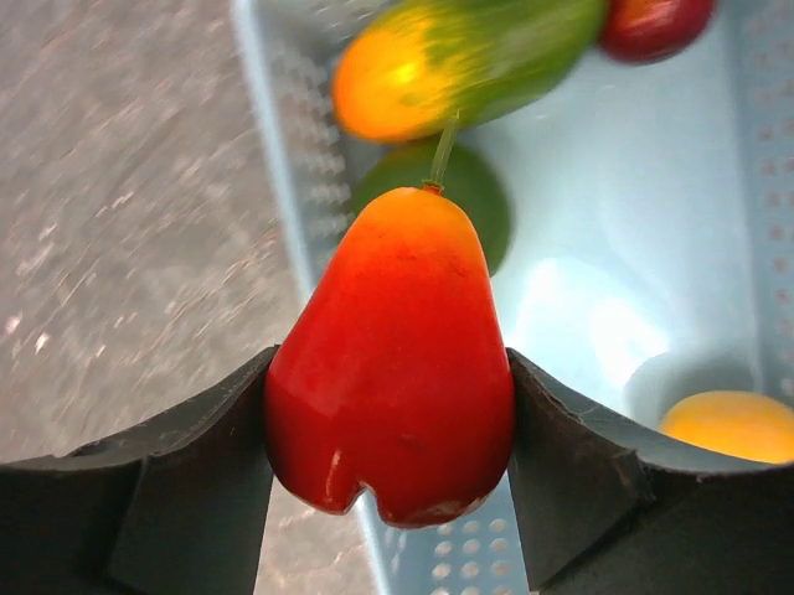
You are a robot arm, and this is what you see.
Prompt: What's the 3D distance the red-orange pear-shaped fruit at (x=390, y=383) to the green fruit at (x=473, y=186)? Roughly is fine.
Response: 13 cm

Prompt: The red-orange pear-shaped fruit at (x=390, y=383), length end to end? Roughly is fine.
Response: 8 cm

Prompt: How wide is the red-orange pear-shaped fruit at (x=390, y=383) where the fingers would close on it? Roughly is fine.
Response: 6 cm

Prompt: From where this photo was taken, how far away is the green fruit at (x=473, y=186)? Roughly is fine.
Response: 21 cm

